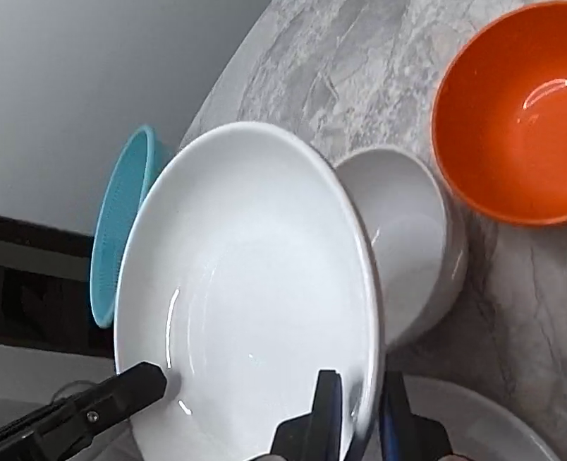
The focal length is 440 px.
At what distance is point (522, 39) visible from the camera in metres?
0.18

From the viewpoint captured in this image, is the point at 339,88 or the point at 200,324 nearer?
the point at 200,324

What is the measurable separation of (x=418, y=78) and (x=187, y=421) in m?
0.26

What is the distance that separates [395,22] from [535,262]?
23.3 cm

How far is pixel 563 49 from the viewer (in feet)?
0.57

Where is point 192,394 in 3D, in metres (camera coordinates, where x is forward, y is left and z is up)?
(0.189, 0.045, -0.075)

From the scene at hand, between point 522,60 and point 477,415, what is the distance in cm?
18.5

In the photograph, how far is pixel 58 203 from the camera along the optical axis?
1.14 metres

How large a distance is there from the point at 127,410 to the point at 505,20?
0.868 feet

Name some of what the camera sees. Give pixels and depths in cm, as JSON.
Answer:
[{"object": "orange bowl", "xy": [549, 116], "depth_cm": 18.9}, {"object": "small white bowl", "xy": [411, 243], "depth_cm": 24.9}]

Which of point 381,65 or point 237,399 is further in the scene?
point 381,65

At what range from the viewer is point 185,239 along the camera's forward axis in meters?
0.19

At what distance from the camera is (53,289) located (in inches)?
104.85

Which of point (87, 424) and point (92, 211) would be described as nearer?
point (87, 424)

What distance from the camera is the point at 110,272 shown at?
0.61m

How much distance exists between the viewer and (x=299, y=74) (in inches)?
16.40

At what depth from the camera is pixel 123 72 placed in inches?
37.26

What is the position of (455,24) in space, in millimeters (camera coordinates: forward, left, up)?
(267, -116, 151)
